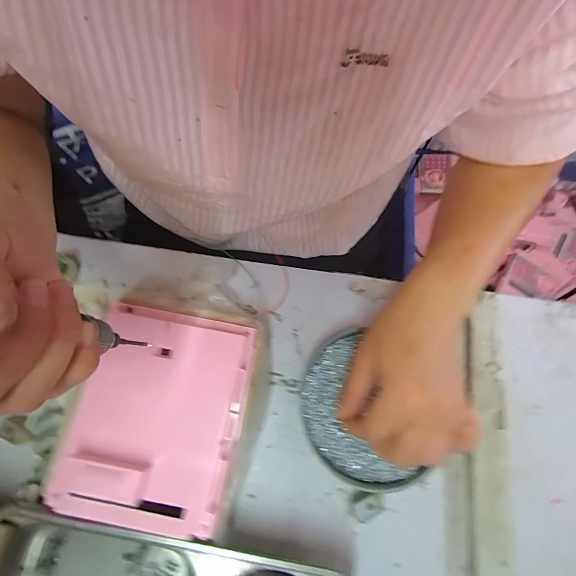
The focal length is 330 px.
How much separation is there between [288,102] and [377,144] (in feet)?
0.228

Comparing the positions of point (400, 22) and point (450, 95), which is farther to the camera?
point (450, 95)

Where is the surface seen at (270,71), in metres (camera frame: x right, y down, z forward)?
(-0.011, -0.137, 0.206)

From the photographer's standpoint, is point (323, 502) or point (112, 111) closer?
point (112, 111)

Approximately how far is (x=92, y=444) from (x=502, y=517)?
0.343 meters

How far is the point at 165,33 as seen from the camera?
0.613 ft

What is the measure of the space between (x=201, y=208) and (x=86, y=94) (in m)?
0.136

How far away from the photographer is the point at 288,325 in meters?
0.336

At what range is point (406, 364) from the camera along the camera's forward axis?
220mm

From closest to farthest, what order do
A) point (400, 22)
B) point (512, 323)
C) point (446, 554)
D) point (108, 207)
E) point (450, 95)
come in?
point (400, 22) → point (450, 95) → point (446, 554) → point (512, 323) → point (108, 207)

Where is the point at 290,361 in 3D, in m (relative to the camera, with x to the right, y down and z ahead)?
(0.003, 0.073, 0.325)

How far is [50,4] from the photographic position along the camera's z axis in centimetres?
16.7

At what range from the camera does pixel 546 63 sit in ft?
0.664

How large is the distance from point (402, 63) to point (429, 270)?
14.1cm

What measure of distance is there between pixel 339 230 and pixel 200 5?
241mm

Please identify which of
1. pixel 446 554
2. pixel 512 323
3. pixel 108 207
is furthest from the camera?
pixel 108 207

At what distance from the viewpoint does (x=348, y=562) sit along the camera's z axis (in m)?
0.275

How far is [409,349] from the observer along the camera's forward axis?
0.732ft

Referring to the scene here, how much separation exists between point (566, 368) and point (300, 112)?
0.352 m

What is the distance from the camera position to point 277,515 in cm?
29.1

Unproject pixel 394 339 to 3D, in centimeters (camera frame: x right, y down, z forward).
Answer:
(7.6, 3.7, 23.1)

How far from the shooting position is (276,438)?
306 mm

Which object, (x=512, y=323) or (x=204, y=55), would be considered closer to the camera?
(x=204, y=55)
